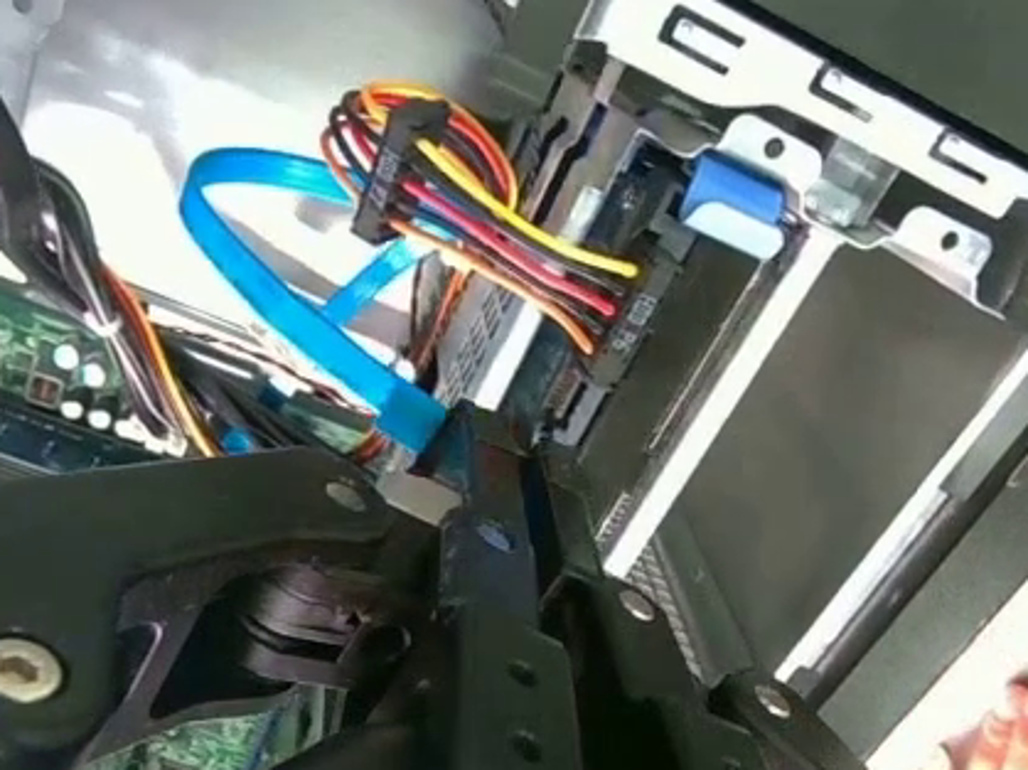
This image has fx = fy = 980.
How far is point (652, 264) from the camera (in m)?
0.162
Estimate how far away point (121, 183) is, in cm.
30.6
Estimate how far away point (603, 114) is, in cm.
18.9
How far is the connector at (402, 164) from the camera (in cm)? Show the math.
Physical size ≈ 2.5 cm
Edges: (375, 244), (424, 103)
Size in the image = √((424 − 375)² + (244 − 103)²) = 149 px
Distance = focal length × physical size ÷ size in the image = 980 × 2.5 ÷ 149 = 16.4 cm
